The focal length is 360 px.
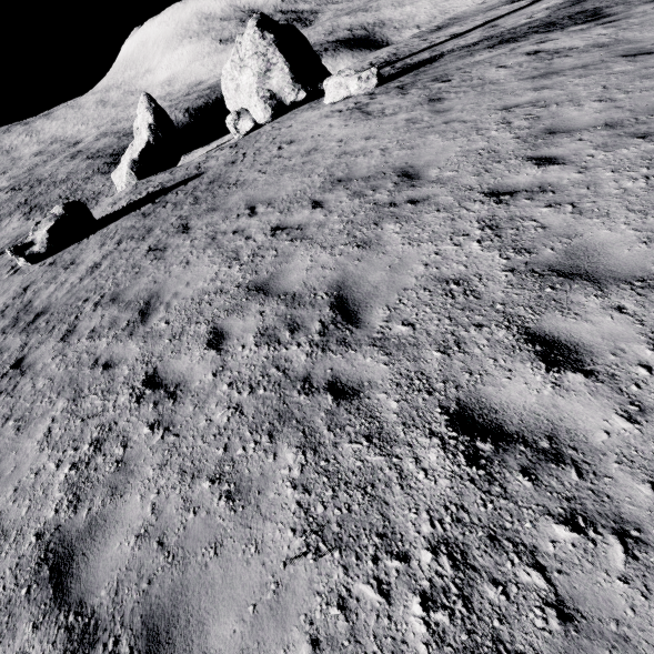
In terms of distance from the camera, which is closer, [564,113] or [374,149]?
[564,113]

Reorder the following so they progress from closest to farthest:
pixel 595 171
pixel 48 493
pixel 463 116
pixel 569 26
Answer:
pixel 48 493, pixel 595 171, pixel 463 116, pixel 569 26

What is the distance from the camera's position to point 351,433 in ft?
10.8

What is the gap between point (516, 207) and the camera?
5135mm

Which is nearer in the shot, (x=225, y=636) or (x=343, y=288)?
(x=225, y=636)

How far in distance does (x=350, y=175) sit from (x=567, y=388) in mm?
6987

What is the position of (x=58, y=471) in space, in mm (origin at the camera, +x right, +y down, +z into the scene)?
(-3230, 1735, 4116)

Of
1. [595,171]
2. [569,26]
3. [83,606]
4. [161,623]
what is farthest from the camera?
[569,26]

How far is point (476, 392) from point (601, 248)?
235 cm

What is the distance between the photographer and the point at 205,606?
255 centimetres

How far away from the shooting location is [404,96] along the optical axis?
43.2ft

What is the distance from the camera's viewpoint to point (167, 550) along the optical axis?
2.97 metres

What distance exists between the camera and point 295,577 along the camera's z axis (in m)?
2.53

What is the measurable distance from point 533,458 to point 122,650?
3341mm

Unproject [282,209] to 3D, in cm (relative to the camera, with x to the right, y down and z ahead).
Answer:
(-105, -273, 832)

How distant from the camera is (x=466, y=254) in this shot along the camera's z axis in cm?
470

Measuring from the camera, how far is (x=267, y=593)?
251 centimetres

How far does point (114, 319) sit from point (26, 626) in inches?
201

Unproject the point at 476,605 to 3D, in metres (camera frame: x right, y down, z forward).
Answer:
(0.91, 1.69, 2.13)

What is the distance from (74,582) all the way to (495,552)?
347 cm

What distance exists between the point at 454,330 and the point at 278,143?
550 inches

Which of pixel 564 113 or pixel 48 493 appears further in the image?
pixel 564 113

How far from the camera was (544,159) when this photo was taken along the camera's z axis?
5883 millimetres
